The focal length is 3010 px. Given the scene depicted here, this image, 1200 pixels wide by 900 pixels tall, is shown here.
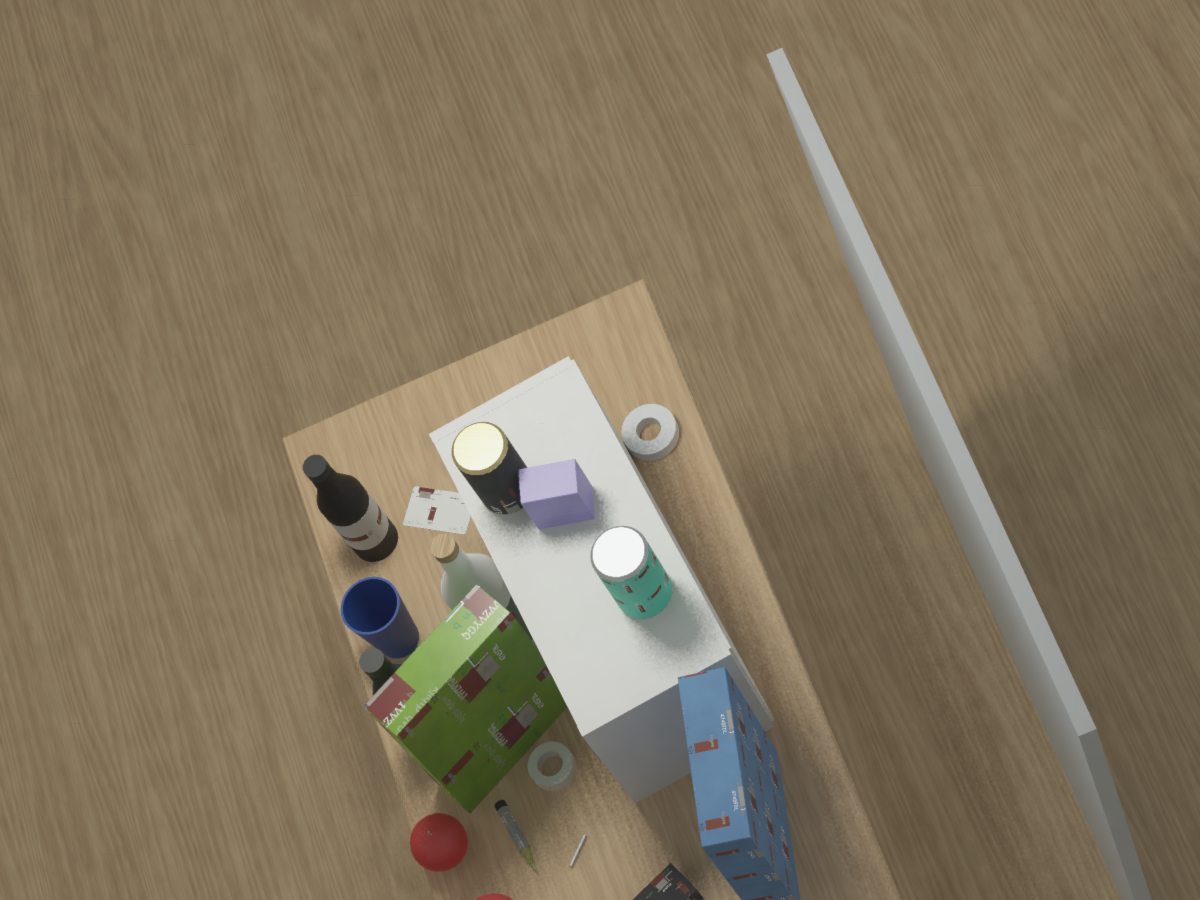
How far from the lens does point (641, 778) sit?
3.505m

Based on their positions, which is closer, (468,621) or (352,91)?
(468,621)

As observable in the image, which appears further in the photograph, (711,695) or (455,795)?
(455,795)

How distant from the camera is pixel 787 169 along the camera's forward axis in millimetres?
4807

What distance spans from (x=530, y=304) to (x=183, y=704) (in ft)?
2.756

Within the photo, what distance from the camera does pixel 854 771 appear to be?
4.359 meters

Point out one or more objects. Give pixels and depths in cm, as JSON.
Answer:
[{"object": "can", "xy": [631, 572], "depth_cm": 327.6}, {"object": "bottle", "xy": [351, 511], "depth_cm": 365.4}]

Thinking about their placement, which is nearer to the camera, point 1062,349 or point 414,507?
point 414,507

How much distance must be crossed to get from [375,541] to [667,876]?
583mm

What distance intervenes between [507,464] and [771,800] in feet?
1.588

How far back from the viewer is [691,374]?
469.8 centimetres

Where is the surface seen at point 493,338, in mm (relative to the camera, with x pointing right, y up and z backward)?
(-171, 179, -4816)

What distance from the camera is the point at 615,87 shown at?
16.259ft

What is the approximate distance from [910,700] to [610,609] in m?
1.094

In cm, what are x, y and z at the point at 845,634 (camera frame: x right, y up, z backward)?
(36.4, -27.3, -445.1)

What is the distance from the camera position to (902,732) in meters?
4.365

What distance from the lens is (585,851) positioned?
11.638 feet

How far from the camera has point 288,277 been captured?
4964 mm
